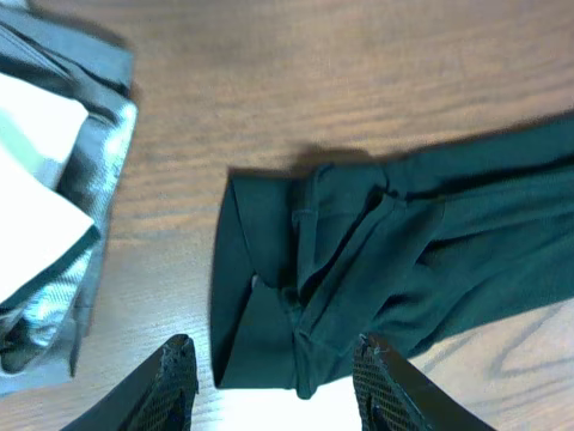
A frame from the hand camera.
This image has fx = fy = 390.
The photo places the point at (17, 313) at a depth of twenty-five centimetres.
The point at (428, 269) is at a depth of thirty-six centimetres.
Looking through the camera, the point at (212, 253) is about thirty-six centimetres away.
